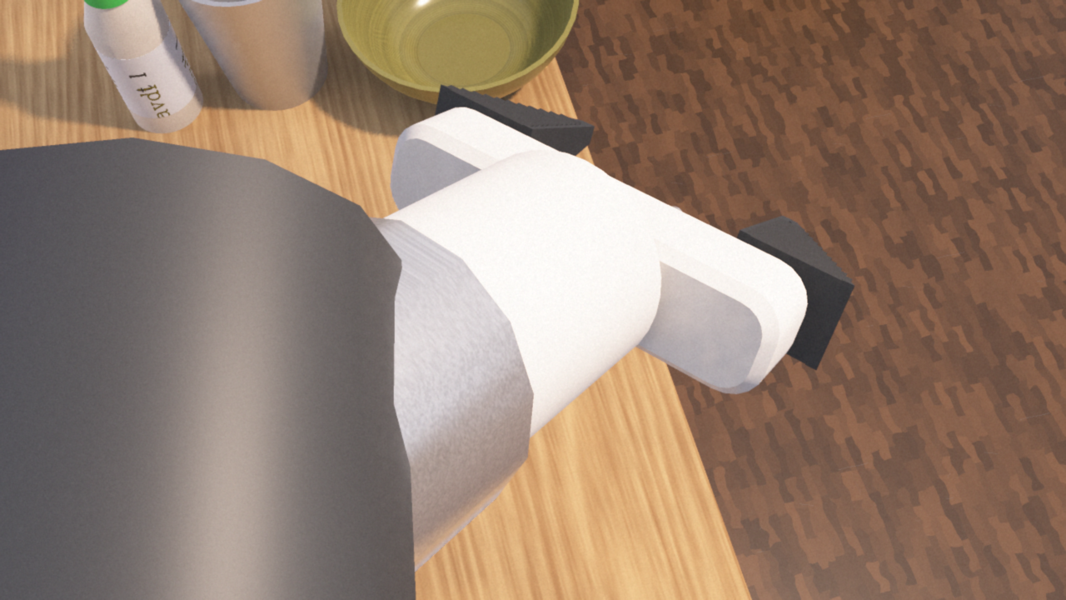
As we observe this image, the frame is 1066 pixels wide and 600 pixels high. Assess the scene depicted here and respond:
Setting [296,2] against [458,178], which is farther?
[296,2]

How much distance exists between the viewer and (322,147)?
66.5 centimetres

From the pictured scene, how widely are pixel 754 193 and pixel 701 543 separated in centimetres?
86.7

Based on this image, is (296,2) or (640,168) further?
(640,168)

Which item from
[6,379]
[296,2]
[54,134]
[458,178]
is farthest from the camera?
[54,134]

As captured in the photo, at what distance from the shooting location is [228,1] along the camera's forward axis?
26.24 inches

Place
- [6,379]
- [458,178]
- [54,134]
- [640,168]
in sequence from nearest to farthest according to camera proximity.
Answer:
1. [6,379]
2. [458,178]
3. [54,134]
4. [640,168]

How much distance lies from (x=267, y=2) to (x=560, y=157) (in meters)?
0.359

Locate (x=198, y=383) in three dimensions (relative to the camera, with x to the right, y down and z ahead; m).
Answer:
(-0.048, 0.012, 0.162)

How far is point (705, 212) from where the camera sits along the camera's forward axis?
1.348 metres

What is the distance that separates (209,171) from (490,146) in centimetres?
13.9

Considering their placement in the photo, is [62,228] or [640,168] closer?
[62,228]

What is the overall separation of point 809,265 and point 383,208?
15.06 inches

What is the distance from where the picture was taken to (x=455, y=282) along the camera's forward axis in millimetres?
219

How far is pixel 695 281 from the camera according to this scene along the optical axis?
28.1 cm

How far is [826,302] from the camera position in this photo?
0.984ft

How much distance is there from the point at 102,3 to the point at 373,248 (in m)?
0.454

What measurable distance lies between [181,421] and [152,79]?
1.709 feet

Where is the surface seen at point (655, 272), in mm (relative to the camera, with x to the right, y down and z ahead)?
(30, -7, 280)

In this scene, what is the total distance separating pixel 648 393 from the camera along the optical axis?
58.6 cm

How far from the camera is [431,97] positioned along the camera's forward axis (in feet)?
2.064

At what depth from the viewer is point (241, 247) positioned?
17.5 cm

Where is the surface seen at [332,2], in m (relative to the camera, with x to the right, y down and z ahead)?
(-0.128, -0.190, 0.719)
